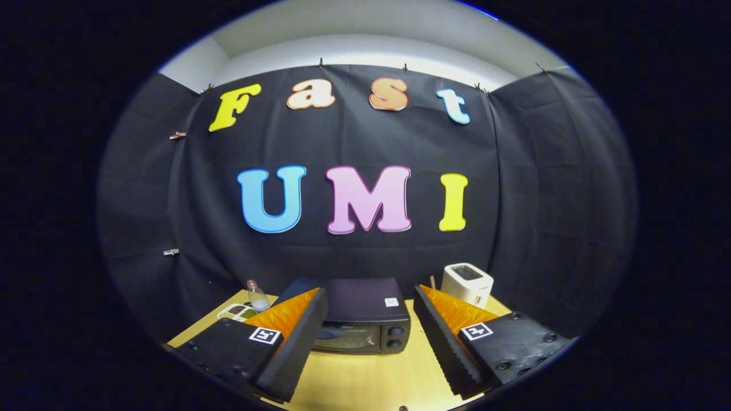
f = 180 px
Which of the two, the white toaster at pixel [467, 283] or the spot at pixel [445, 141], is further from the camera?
spot at pixel [445, 141]

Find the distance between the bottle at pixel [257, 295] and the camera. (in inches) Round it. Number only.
18

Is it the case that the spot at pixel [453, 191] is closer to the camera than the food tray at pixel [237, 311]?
no

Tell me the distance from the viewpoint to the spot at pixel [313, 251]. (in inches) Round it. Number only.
30

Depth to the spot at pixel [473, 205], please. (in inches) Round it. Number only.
34

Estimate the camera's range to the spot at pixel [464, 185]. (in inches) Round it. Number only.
34

